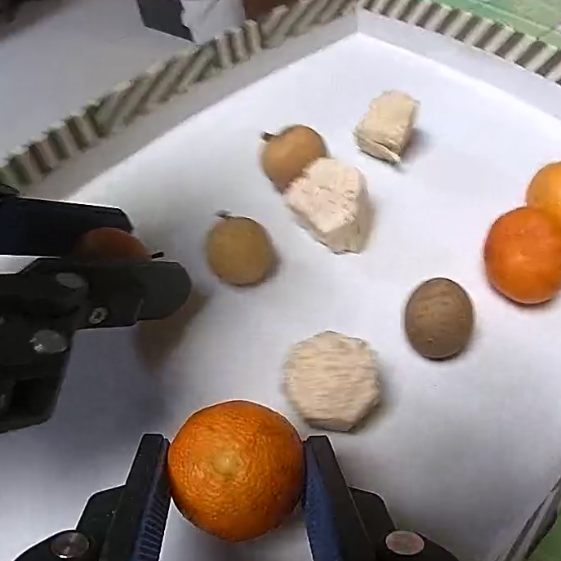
Out of the orange at (238, 456) and the brown ball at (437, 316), which is bigger in real life?
=> the orange
Vertical direction only, in the image: which way is the tan fruit at (287, 150) from the brown ball, up or down?
=> up
To get to the brown ball, must the tan fruit at (287, 150) move right or left in the picture?
=> right
When the brown ball is moved to the orange at (238, 456), does it go right or left in the photo?
=> left
i need to know: does the tan fruit at (287, 150) go farther from the camera or closer to the camera when it's moved to the orange at (238, 456)?
=> closer
To head to the orange at (238, 456), should the tan fruit at (287, 150) move down or up in the image?
=> down
